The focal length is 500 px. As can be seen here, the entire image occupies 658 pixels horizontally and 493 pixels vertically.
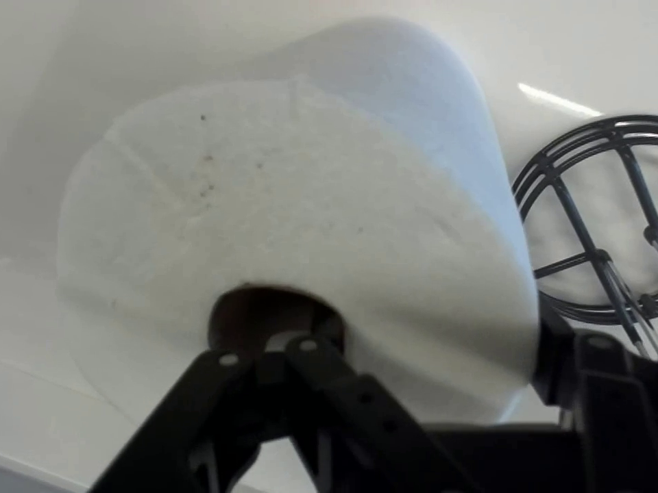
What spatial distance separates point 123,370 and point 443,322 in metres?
0.106

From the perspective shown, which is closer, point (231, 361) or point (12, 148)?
point (231, 361)

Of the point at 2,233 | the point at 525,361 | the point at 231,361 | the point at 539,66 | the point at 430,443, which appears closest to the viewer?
the point at 430,443

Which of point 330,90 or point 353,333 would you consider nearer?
point 330,90

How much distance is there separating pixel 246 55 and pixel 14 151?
250 millimetres

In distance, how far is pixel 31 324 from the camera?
56.9 cm

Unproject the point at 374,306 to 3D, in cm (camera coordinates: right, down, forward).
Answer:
(1.2, 1.6, 13.6)

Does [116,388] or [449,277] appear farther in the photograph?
[116,388]

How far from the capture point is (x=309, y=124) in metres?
0.115

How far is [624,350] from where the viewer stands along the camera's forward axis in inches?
4.78

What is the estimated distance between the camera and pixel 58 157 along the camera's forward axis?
466 millimetres

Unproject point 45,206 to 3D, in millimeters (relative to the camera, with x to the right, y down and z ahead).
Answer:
(-276, -39, 494)

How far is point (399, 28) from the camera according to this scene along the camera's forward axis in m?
0.344

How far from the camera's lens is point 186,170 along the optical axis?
4.98 inches

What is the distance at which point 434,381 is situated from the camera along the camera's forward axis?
0.475 feet

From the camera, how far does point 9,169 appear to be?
1.585 ft

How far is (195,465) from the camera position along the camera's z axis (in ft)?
0.284

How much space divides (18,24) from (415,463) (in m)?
0.485

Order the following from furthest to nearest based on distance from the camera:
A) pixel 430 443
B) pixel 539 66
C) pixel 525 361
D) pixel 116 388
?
1. pixel 539 66
2. pixel 116 388
3. pixel 525 361
4. pixel 430 443

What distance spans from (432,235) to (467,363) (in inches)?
1.62

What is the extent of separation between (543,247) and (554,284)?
0.034 meters

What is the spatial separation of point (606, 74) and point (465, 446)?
0.343 m

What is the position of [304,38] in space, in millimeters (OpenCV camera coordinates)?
(-18, -154, 374)
